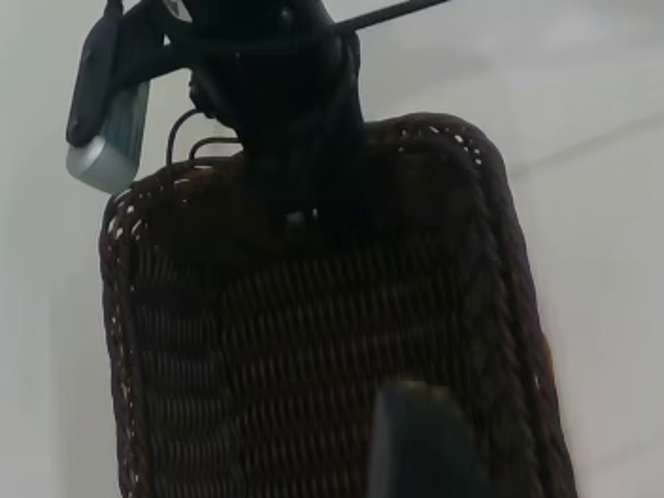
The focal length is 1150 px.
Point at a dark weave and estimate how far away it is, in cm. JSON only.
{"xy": [253, 334], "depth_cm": 65.1}
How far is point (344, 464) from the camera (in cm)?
61.3
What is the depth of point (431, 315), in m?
0.62
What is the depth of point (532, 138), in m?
0.66
